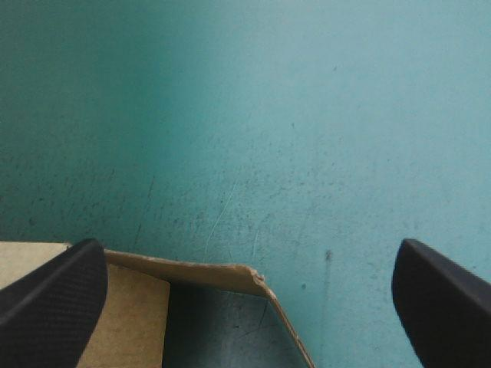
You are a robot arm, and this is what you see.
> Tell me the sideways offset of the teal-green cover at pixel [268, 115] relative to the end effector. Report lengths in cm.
right: 2.4 cm
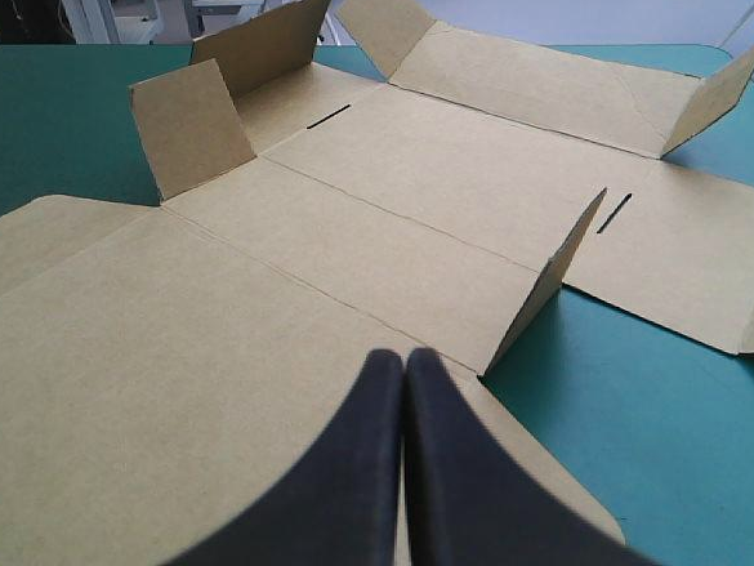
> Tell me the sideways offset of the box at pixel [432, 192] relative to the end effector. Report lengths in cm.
right: 2.8 cm
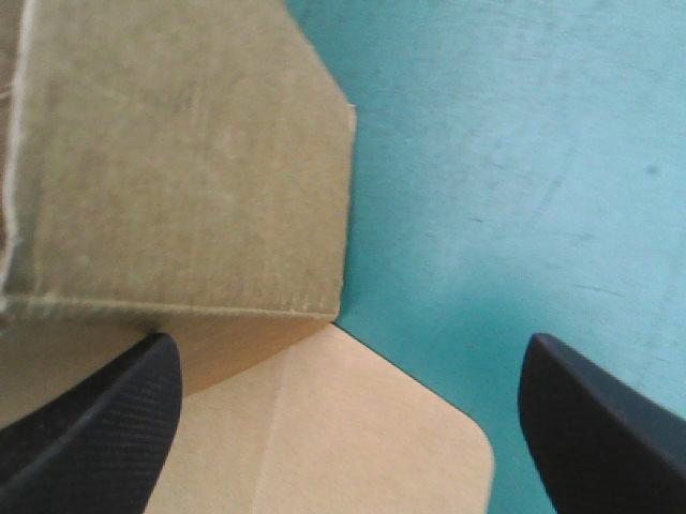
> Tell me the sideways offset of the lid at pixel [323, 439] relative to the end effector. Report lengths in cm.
left: 1.0 cm
